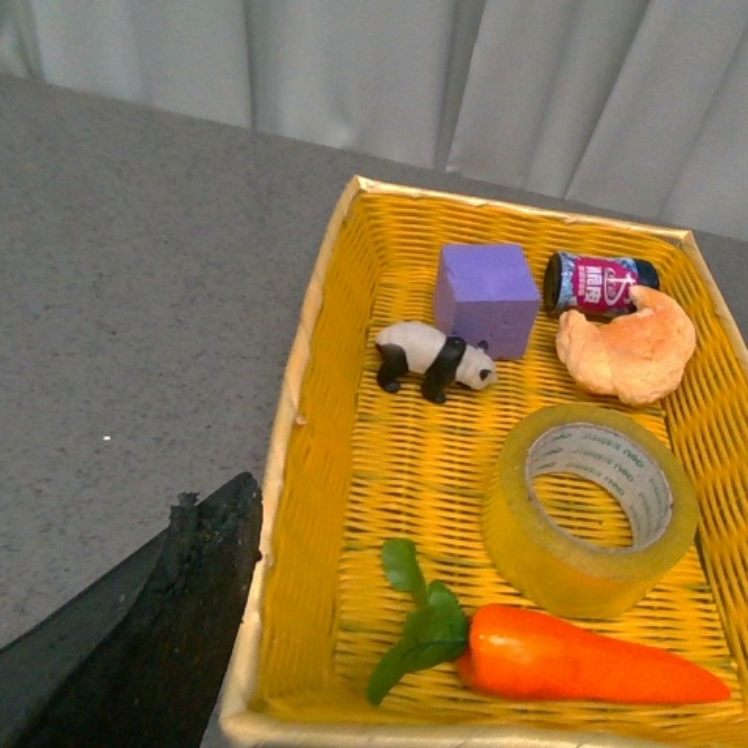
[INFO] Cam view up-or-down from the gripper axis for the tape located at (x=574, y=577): down
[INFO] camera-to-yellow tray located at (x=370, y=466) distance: 371 mm
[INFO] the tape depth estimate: 300 mm
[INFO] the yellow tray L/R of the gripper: left
